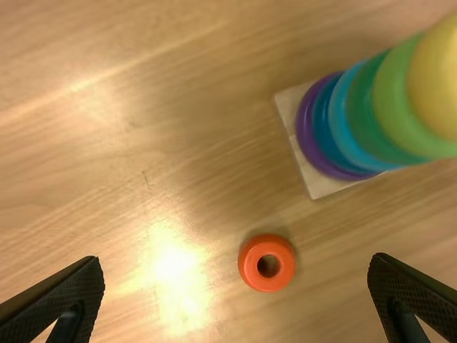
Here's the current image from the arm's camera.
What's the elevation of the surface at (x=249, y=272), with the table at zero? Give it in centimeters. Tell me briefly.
It's 1.9 cm up.
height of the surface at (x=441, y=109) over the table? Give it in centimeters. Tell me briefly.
Its height is 13.5 cm.
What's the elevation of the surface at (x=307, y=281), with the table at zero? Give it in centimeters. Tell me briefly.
It's 0.0 cm up.
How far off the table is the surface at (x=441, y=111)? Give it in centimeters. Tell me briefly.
Its height is 13.4 cm.
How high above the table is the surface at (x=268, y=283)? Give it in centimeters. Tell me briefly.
Its height is 2.0 cm.
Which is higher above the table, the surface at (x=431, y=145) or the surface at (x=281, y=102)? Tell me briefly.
It's the surface at (x=431, y=145).
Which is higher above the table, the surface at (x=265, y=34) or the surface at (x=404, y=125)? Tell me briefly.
The surface at (x=404, y=125) is higher.
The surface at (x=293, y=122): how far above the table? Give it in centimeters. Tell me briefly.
Its height is 2.0 cm.
